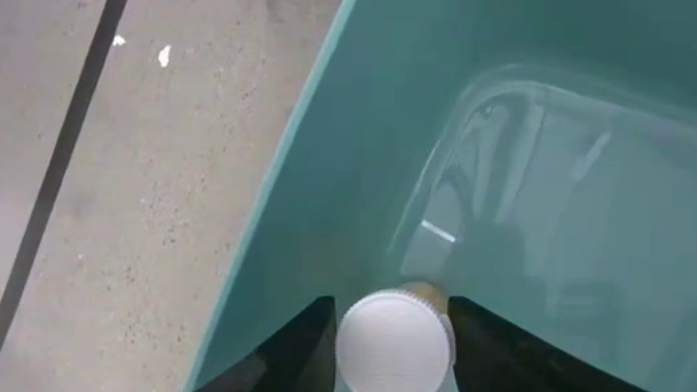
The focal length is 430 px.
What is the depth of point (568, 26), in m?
0.129
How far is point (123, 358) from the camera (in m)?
0.201
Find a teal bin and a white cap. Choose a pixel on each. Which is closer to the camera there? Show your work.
Teal bin: at (528, 158), depth ~ 15.0 cm
White cap: at (394, 336), depth ~ 9.4 cm
Compare the depths: 9.4 < 15.0
Closer to the camera: white cap
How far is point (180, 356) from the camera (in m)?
0.192
